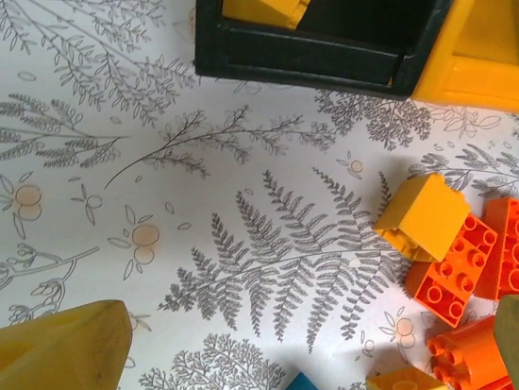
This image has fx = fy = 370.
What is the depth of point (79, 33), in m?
0.197
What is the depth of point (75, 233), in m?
0.180
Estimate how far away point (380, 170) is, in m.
0.231
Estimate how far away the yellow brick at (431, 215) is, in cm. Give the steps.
True size: about 4.2 cm
Edges: (394, 195), (458, 231)
Size in pixels = sqrt((458 - 394)^2 + (231 - 195)^2) = 73 px
Distance = focal length * true size / size in pixels = 370 * 4.2 / 73 = 21.3 cm
